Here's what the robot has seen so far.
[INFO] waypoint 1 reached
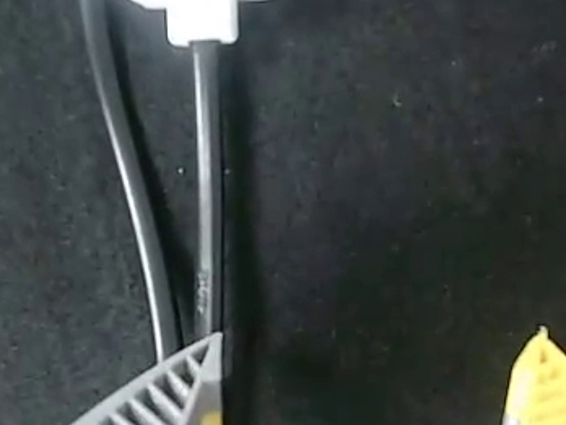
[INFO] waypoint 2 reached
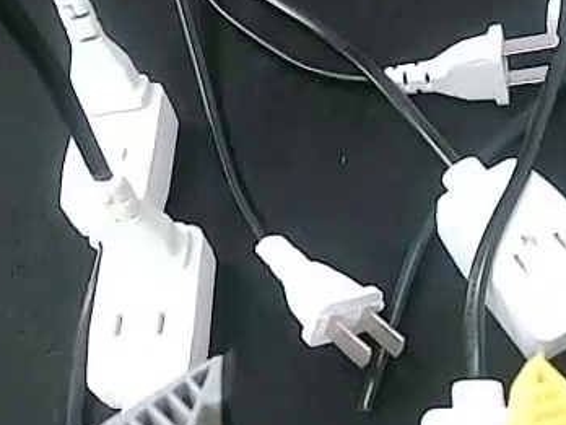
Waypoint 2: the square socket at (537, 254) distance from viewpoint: 18.7 centimeters
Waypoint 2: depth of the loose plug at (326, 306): 18.9 centimeters
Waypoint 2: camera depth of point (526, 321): 18.0 centimeters
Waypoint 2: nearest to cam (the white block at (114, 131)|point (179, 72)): the white block at (114, 131)
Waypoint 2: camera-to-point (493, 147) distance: 22.6 centimeters
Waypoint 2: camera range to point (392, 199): 22.5 centimeters
